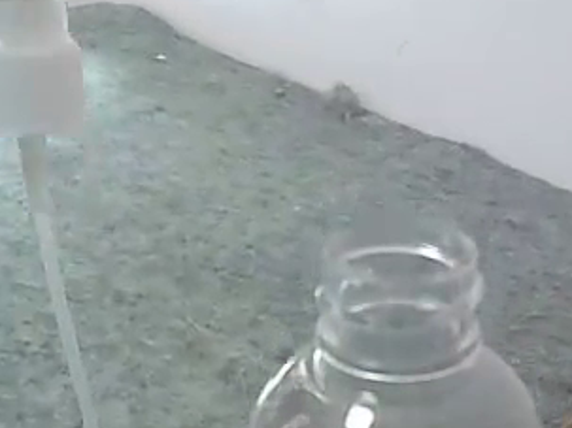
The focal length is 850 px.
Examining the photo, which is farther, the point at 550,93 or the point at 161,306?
the point at 550,93

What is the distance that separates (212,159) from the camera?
52.1 centimetres

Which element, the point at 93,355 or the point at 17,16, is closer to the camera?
the point at 17,16

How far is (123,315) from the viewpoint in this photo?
14.62 inches

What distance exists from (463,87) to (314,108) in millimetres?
109

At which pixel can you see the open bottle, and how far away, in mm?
(389, 419), 107 mm

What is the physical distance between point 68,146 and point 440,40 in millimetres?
238

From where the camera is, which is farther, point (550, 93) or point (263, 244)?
point (550, 93)

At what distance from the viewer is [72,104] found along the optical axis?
0.619 ft

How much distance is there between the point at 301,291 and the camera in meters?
0.394

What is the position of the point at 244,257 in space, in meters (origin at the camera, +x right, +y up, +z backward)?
(-0.020, -0.021, -0.421)

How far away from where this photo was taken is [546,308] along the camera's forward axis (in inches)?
15.46

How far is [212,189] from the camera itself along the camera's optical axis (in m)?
0.484

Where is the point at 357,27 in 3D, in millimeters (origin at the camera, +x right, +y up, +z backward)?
(50, 128, -599)

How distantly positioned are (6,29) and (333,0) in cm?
44.9

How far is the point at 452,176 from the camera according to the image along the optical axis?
20.42 inches

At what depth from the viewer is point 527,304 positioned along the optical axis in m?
0.396

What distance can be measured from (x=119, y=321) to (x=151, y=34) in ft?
1.313
